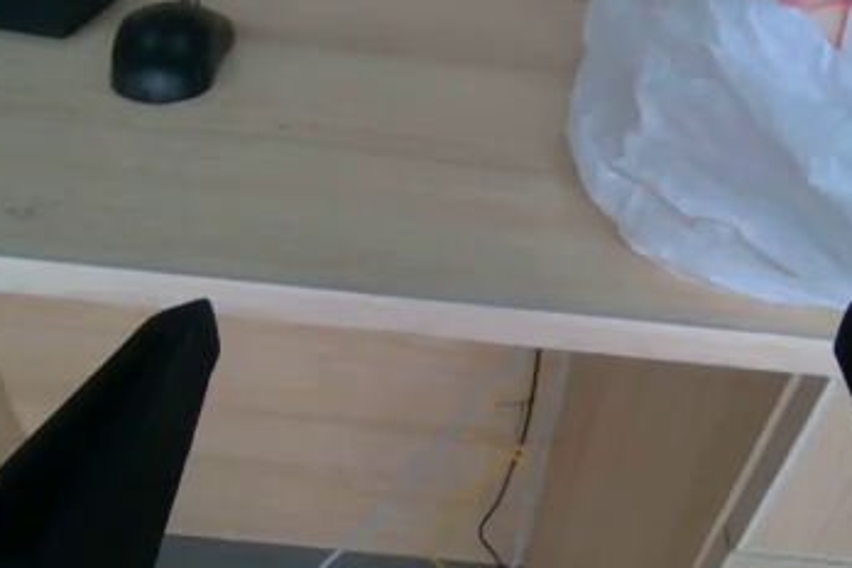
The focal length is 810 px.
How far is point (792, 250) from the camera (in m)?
0.312
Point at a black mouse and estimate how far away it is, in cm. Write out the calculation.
Location: (172, 35)
Edge pixels: (116, 35), (216, 69)
Size in pixels = √((216 - 116)² + (69 - 35)²) = 106 px
Actual size ≈ 5.0 cm
Distance from the camera = focal length × actual size / size in pixels = 810 × 5.0 / 106 = 38.2 cm
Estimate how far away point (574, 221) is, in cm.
35.8
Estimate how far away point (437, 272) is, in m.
0.322
